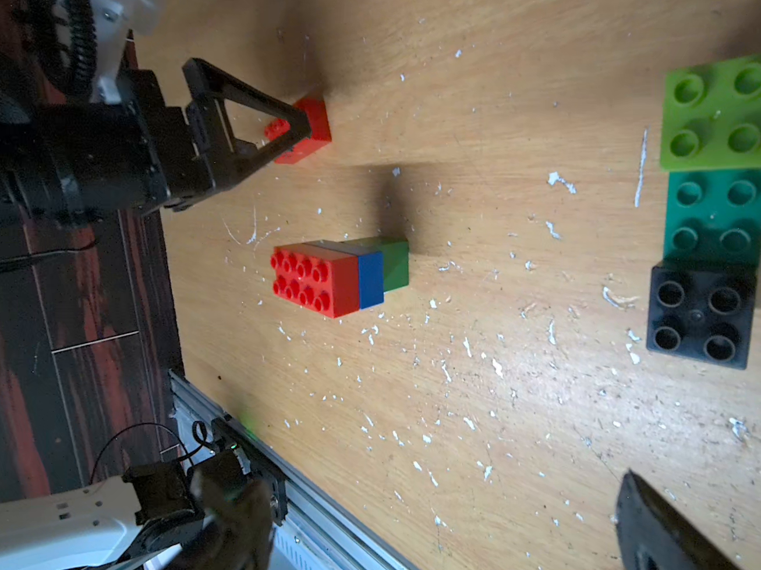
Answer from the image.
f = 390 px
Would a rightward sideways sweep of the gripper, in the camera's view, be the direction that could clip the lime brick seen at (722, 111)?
yes

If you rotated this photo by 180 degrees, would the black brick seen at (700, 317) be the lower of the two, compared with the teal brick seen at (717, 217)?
no

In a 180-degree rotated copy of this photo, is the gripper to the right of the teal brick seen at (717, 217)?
yes

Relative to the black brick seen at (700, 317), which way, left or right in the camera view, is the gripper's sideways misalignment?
left

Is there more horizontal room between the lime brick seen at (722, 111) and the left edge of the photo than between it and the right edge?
yes

